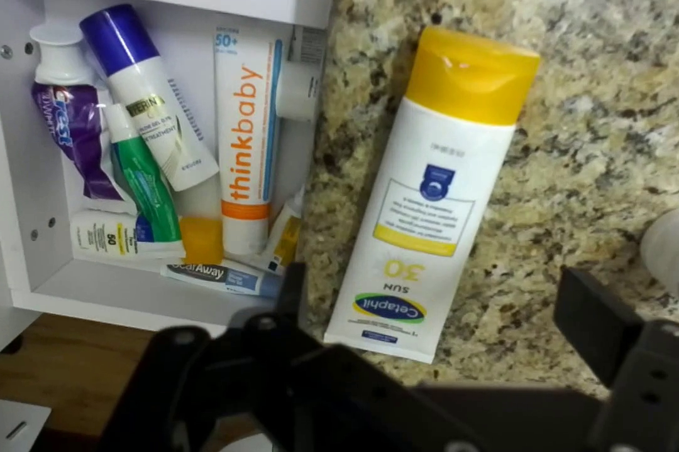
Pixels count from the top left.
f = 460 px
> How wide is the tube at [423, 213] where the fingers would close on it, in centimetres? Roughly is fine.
around 5 centimetres
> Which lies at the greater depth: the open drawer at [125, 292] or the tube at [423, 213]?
the open drawer
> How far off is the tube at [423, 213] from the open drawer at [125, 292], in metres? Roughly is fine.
around 0.28 metres
